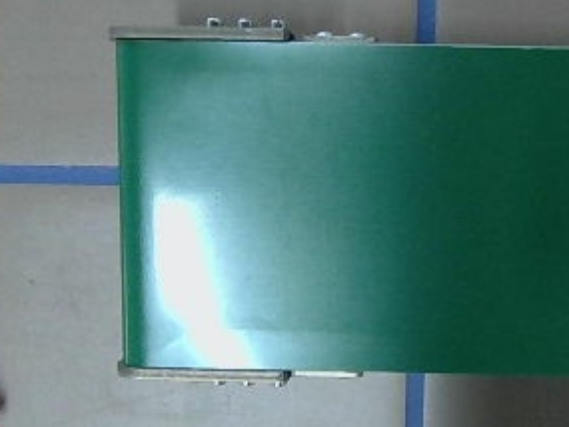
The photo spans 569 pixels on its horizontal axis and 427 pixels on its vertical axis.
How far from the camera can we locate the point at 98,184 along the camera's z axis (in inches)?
20.19

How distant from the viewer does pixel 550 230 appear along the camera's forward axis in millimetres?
406

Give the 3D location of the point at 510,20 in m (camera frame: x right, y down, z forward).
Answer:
(0.117, -0.100, 0.473)

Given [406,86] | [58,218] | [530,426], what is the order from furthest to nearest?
1. [58,218]
2. [530,426]
3. [406,86]

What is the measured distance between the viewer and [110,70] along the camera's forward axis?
1.667 ft

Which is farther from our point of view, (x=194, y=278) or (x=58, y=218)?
(x=58, y=218)

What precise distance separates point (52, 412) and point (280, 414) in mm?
125

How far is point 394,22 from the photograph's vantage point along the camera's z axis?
48.2 centimetres

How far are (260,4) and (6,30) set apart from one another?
13.4 centimetres

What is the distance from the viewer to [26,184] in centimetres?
52.0

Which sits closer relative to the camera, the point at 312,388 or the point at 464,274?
the point at 464,274

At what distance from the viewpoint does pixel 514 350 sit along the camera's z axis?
1.353 feet

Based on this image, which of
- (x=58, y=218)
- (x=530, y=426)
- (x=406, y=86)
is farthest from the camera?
(x=58, y=218)

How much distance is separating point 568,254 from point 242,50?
6.79 inches

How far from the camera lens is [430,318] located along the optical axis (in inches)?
16.44

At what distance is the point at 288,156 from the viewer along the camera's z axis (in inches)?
16.64

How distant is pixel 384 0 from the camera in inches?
18.99

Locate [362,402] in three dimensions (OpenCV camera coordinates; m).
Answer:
(0.042, 0.103, 0.500)

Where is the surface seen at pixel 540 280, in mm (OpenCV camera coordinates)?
(116, 30, 408)

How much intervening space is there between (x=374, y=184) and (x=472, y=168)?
45mm

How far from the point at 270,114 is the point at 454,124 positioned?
0.271 ft

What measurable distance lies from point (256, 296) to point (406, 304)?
0.226ft
